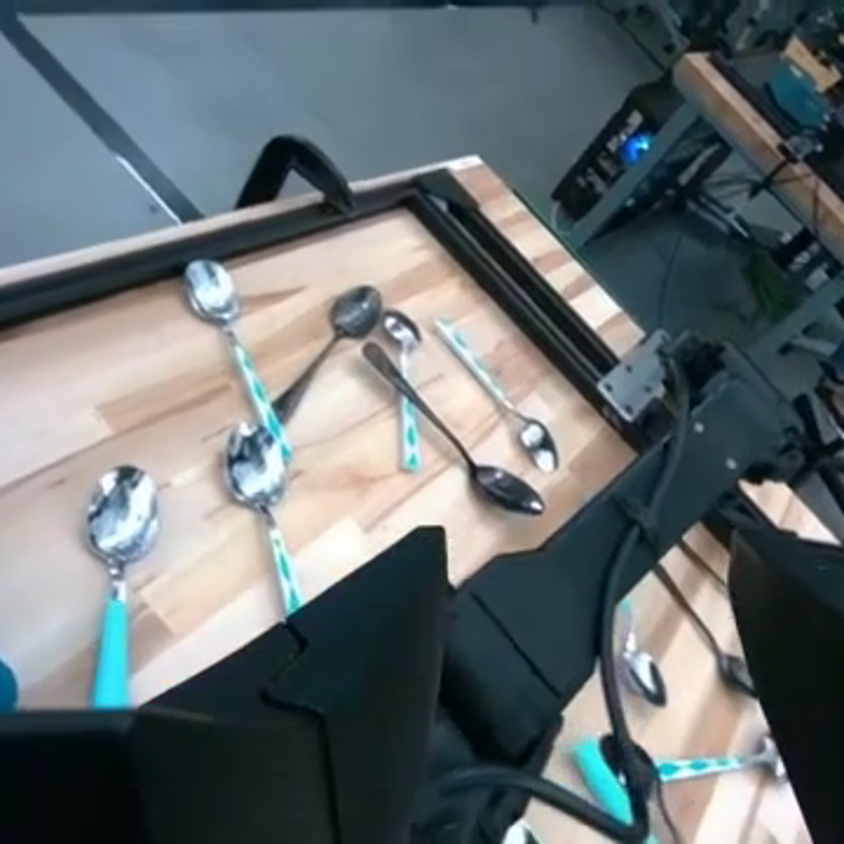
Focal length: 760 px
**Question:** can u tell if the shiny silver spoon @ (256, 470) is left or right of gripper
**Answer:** With the gripper as reference, the shiny silver spoon @ (256, 470) sits to the left.

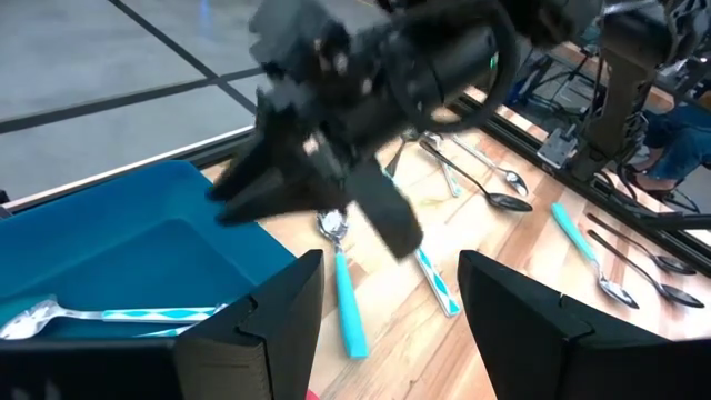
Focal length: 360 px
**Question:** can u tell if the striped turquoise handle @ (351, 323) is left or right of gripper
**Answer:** With the gripper as reference, the striped turquoise handle @ (351, 323) sits to the left.

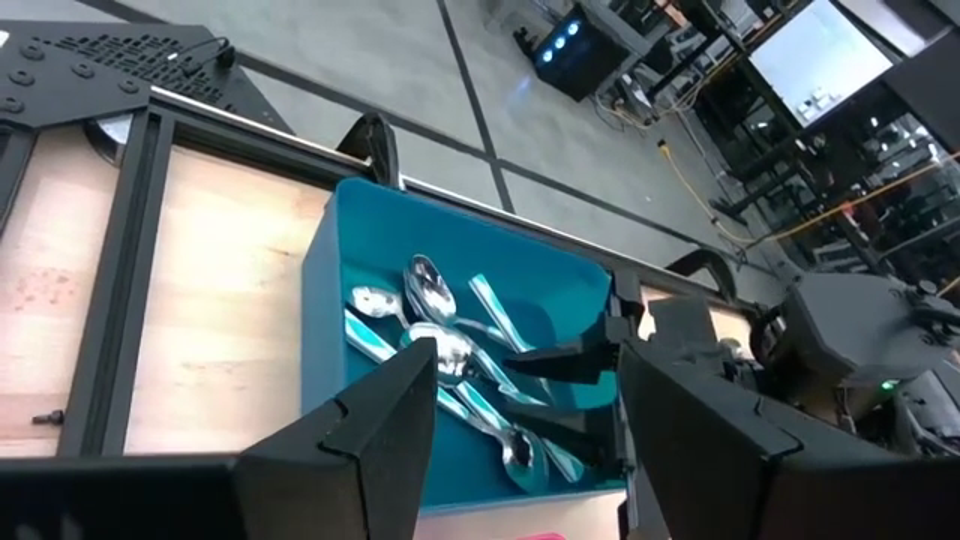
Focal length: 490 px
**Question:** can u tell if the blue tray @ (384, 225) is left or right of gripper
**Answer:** With the gripper as reference, the blue tray @ (384, 225) sits to the left.

